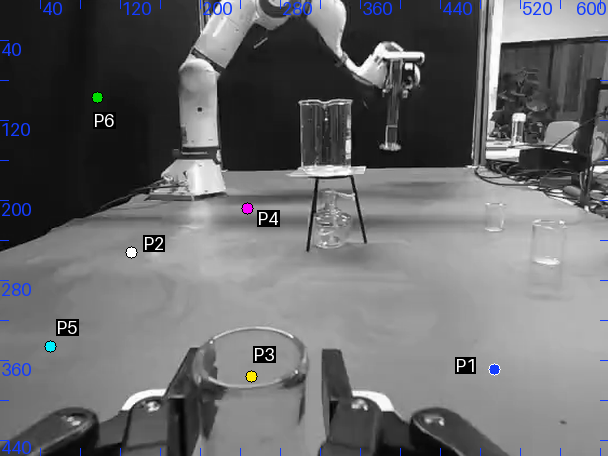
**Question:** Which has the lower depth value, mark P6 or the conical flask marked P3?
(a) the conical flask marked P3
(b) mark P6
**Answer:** a

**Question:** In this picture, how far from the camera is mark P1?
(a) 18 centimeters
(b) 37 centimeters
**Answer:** b

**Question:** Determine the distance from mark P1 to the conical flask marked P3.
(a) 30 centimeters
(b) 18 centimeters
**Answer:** a

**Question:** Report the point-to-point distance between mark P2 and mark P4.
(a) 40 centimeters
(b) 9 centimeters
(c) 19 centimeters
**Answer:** a

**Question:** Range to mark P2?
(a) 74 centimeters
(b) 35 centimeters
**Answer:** a

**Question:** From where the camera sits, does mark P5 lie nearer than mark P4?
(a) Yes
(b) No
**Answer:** a

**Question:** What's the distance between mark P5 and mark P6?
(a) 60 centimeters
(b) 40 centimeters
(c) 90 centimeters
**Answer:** c

